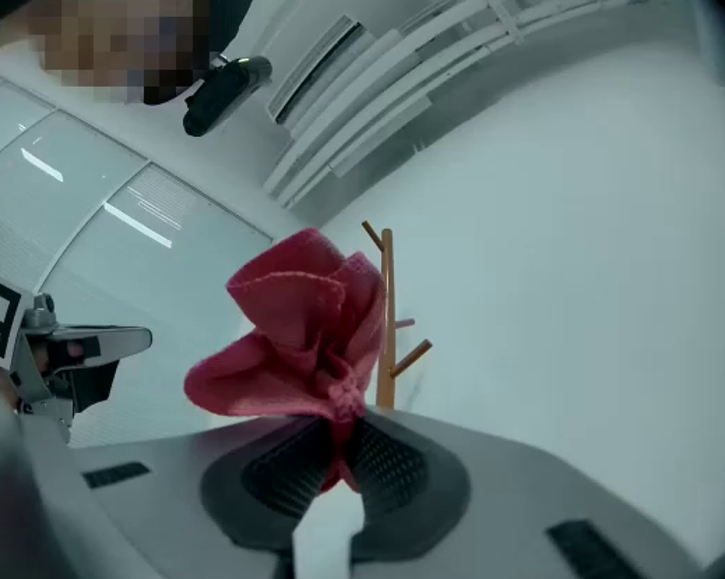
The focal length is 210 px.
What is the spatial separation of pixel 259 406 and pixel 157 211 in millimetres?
1401

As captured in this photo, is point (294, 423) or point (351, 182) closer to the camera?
point (294, 423)

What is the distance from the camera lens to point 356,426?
0.088m

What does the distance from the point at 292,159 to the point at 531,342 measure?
58.76 inches

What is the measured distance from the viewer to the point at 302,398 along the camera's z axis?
0.089 meters

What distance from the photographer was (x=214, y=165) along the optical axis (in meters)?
1.122

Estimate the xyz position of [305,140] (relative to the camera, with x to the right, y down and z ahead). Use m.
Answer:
(-0.328, -0.915, 1.111)

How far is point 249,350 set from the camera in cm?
9.1

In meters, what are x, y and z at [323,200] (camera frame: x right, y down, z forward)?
(-0.333, -0.791, 1.763)

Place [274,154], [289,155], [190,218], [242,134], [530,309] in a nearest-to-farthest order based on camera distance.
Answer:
[530,309], [190,218], [289,155], [242,134], [274,154]

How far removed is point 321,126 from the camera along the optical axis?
1.046 metres

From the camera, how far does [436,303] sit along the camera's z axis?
23.73 inches

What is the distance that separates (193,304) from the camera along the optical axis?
888mm

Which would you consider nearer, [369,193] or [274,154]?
[369,193]

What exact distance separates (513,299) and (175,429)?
1.347 m

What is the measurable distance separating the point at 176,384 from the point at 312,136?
5.001ft

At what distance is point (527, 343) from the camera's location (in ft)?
1.280

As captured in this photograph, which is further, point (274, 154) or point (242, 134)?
point (274, 154)

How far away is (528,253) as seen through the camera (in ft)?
1.536

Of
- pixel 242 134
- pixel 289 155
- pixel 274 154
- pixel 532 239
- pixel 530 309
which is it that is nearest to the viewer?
pixel 530 309

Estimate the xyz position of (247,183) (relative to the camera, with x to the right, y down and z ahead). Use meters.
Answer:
(-0.803, -0.777, 1.301)

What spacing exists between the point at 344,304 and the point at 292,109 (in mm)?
1516

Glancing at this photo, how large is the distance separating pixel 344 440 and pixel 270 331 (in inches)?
2.58
